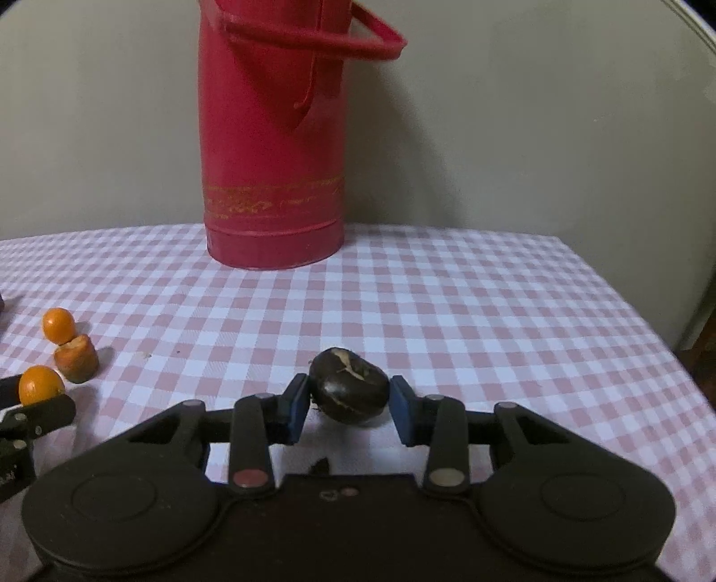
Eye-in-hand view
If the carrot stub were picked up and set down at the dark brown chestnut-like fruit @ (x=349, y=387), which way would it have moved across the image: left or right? right
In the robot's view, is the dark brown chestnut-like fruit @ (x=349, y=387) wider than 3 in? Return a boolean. false
